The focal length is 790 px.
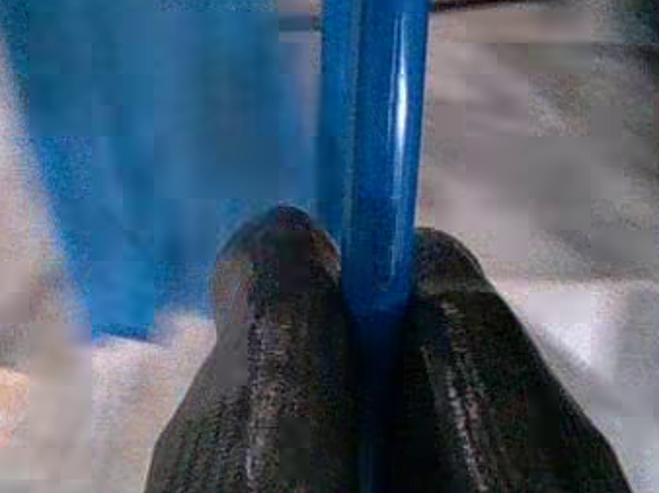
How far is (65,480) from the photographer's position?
747 mm

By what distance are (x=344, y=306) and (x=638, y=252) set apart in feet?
2.690

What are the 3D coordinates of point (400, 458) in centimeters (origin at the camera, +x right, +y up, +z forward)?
(0.6, -1.8, 6.7)

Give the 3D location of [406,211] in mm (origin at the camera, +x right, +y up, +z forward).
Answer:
(7, 3, 74)

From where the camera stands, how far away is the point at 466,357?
6.9 centimetres

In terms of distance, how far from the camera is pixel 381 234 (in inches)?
2.83

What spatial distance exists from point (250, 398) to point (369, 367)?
0.015m

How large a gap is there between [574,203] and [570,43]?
19.3 centimetres

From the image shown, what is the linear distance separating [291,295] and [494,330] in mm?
19

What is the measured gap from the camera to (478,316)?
0.074 meters

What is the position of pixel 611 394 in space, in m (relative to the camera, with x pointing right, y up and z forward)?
(0.273, -0.144, 0.791)

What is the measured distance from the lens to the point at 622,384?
794 mm

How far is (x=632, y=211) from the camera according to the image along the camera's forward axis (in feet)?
2.761

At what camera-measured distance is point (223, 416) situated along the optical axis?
62 millimetres

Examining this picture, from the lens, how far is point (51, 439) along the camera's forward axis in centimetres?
76.2

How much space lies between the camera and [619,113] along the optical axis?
872 millimetres

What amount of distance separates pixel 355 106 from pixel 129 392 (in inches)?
29.46

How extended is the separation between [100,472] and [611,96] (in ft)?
2.171
